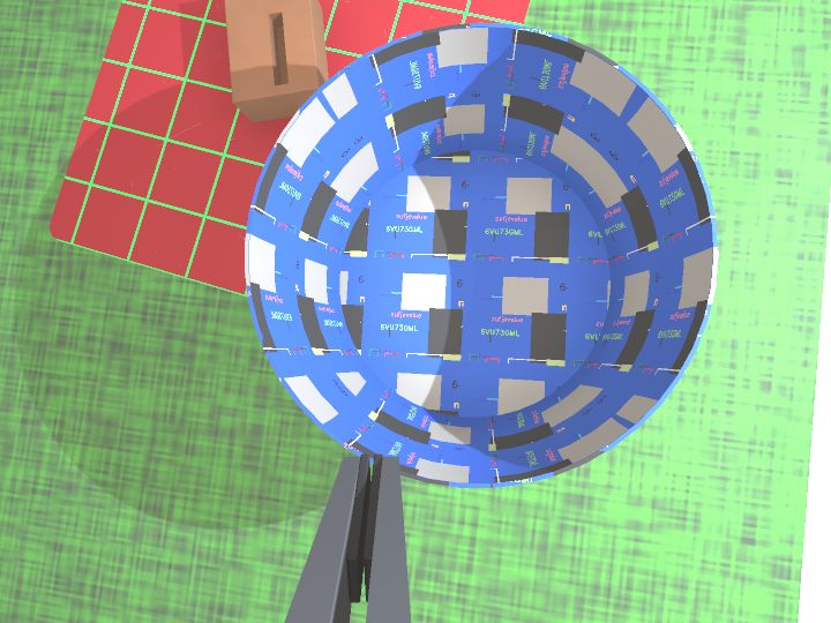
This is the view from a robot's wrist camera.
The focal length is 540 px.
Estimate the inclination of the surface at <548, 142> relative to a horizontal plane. ~79 deg
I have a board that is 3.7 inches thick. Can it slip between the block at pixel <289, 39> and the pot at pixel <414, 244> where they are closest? no
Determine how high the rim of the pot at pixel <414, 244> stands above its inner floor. ~4.6 inches
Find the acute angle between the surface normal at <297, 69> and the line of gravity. ~0 deg
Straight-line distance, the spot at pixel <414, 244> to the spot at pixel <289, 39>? ~6.3 inches
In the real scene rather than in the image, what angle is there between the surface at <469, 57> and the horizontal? ~87 deg
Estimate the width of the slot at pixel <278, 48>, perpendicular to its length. ~0.4 inches
